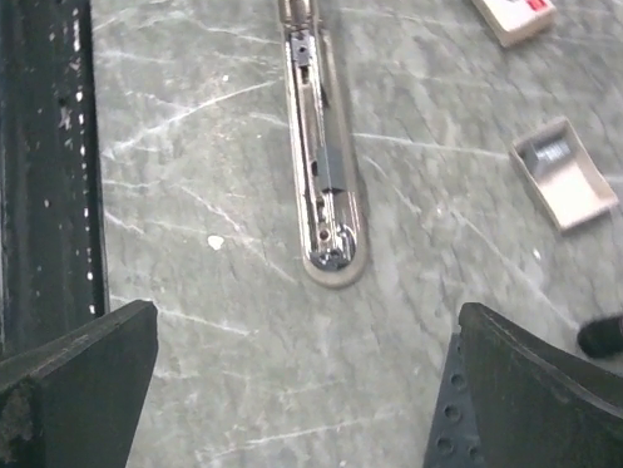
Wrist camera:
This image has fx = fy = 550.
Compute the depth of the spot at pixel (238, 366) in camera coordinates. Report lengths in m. 0.310 m
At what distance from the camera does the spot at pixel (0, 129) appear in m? 0.374 m
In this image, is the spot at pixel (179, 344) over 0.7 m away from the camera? Nope
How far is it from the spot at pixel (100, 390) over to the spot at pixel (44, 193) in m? 0.284 m
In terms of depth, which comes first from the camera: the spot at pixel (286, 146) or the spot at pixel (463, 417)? The spot at pixel (463, 417)
